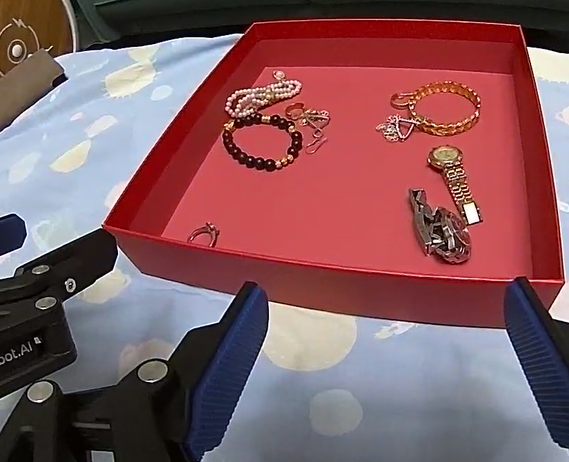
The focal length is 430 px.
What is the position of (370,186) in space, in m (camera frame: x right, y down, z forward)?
(0.056, -0.029, 0.270)

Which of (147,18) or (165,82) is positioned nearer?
(165,82)

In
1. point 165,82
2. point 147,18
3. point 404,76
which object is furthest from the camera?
point 147,18

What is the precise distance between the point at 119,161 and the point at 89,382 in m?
0.198

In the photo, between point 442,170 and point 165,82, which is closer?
point 442,170

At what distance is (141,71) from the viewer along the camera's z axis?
1.456ft

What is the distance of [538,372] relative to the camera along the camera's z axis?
0.078 meters

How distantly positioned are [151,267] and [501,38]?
31.5 centimetres

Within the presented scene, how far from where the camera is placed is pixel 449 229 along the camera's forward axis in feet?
0.707

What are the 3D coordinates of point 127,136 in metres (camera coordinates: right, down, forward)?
(-0.151, -0.082, 0.373)

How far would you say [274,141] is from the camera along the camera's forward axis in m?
0.319

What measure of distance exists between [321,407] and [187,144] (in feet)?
0.664

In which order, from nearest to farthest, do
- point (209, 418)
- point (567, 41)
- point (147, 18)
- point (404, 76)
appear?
point (209, 418) < point (404, 76) < point (567, 41) < point (147, 18)

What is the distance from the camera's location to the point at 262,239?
26.5cm

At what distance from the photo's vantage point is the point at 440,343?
19.6 cm

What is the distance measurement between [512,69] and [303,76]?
0.188 metres

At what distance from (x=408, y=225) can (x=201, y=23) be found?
1.023m

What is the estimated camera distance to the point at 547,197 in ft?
0.587

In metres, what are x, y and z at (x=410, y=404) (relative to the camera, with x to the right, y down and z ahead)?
(0.055, 0.083, 0.182)

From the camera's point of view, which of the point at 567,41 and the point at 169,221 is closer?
the point at 169,221

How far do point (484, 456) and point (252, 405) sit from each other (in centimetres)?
11.2

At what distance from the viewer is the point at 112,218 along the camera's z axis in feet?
0.787

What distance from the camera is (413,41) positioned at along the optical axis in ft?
1.050
